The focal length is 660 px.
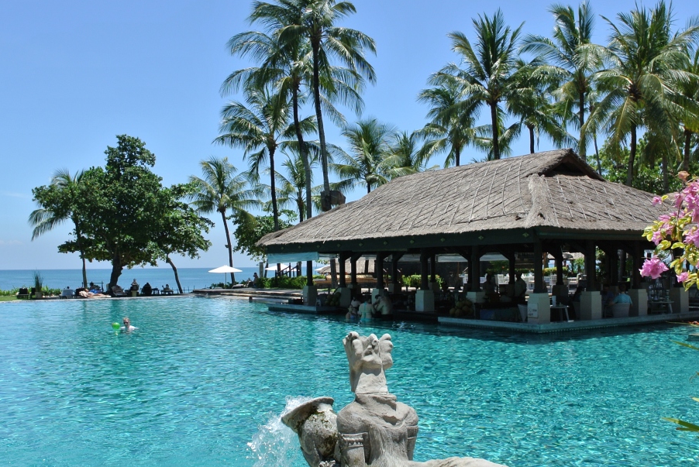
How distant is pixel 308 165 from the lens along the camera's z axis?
36720 mm

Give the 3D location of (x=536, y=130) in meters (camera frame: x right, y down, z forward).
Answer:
(10.03, -5.52, 35.06)

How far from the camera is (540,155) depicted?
21.7 metres

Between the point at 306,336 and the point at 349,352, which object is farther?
the point at 306,336

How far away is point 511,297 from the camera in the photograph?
20.3 meters

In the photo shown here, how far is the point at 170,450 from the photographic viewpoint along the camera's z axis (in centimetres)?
776

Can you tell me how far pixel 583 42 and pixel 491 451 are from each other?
2834 centimetres

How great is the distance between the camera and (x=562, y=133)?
33964 millimetres

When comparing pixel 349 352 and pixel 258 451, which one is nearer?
pixel 349 352

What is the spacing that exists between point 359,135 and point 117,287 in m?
18.2

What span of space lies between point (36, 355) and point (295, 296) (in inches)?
662

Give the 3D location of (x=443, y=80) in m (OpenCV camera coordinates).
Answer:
(4.68, -7.56, 32.77)

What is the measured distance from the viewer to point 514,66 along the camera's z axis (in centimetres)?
3172

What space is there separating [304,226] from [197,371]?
14.3 meters

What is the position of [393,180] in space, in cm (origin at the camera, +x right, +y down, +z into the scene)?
(183, -218, 2738)

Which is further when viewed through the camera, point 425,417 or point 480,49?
point 480,49

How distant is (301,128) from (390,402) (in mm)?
35602

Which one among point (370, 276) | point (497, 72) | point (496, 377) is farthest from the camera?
point (370, 276)

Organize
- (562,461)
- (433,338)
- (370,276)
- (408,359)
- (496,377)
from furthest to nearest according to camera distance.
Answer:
(370,276), (433,338), (408,359), (496,377), (562,461)

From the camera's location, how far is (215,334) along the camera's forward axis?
19271 millimetres

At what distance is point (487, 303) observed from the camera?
63.7 ft

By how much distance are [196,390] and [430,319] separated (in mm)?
10811

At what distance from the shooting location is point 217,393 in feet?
35.3
